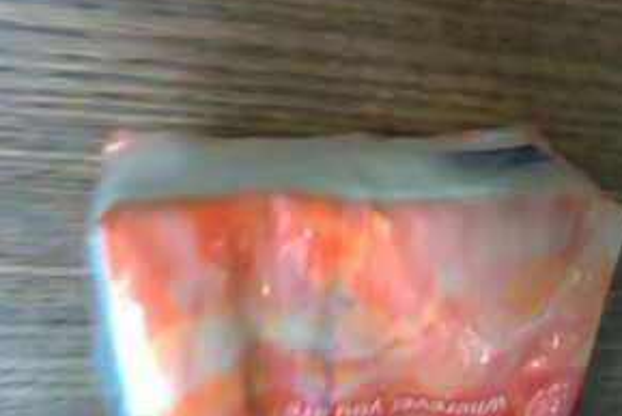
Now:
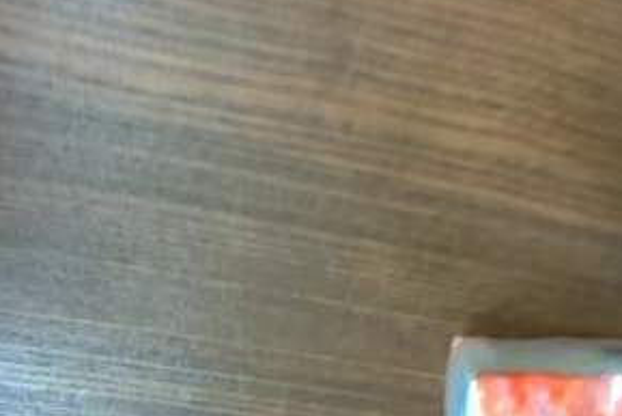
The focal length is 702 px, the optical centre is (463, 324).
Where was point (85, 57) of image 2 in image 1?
out of view
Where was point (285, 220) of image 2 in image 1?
out of view
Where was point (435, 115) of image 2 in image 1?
out of view
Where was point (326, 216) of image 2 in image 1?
out of view
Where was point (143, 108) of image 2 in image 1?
out of view
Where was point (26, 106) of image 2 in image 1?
out of view
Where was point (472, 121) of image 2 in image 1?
out of view
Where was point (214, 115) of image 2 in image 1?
out of view
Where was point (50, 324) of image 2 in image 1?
out of view
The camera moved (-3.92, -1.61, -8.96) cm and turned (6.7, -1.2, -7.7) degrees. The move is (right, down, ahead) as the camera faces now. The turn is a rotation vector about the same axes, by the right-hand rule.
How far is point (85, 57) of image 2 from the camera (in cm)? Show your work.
Same point in image 1: out of view, so can't triangulate
Estimated depth ≈ 14.7 cm
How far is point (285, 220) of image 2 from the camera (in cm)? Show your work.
Same point in image 1: out of view, so can't triangulate
Estimated depth ≈ 16.3 cm
